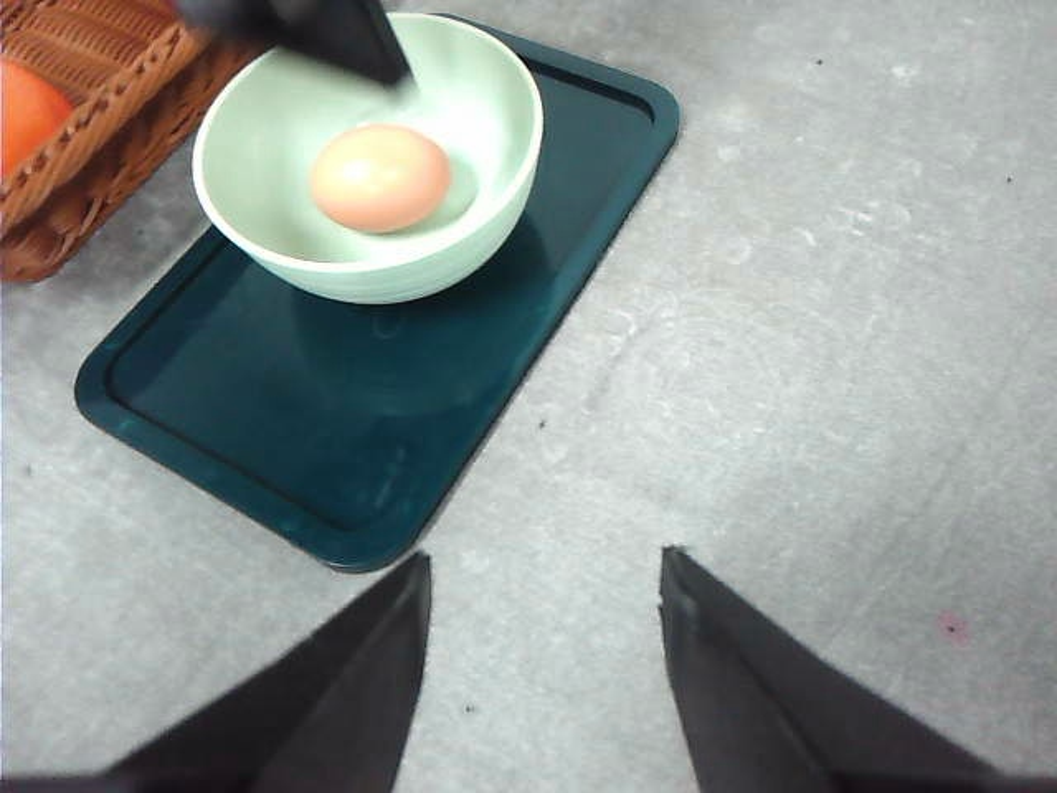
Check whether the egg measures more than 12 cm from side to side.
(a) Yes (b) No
(b) No
